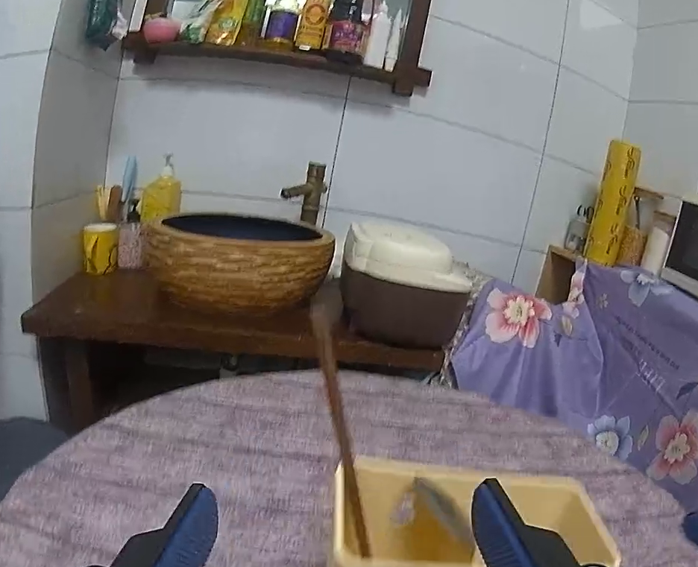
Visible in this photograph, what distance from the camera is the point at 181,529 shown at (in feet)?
0.28

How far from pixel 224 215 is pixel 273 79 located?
1.243ft

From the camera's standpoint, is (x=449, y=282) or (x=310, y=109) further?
(x=310, y=109)

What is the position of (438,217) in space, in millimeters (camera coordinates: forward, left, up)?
(1259, -249, 190)

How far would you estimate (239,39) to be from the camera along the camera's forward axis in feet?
3.17

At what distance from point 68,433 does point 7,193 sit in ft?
1.76

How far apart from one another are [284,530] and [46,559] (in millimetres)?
205

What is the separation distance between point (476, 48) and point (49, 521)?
53.43 inches

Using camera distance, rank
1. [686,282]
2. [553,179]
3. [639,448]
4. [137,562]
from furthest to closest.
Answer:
[553,179] > [686,282] > [639,448] > [137,562]

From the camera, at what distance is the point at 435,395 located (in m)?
0.64

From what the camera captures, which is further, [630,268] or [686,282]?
[630,268]

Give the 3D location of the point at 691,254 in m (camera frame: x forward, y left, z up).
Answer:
(0.883, -0.823, 0.114)

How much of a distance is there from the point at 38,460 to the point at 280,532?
620mm

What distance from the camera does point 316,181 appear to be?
1.09 m

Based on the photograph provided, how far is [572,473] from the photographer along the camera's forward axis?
19.19 inches

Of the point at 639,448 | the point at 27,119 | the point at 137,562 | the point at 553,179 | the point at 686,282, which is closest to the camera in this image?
the point at 137,562

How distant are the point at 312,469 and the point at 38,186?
2.345 ft

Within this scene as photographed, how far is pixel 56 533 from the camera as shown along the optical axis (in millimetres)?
273

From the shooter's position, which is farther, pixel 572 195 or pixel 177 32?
pixel 572 195

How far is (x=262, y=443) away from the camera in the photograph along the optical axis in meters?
0.46

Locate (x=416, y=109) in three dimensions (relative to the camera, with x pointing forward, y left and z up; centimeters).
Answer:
(116.5, -17.8, 47.4)

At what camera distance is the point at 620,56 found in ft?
3.91

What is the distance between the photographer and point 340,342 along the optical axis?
0.79 meters
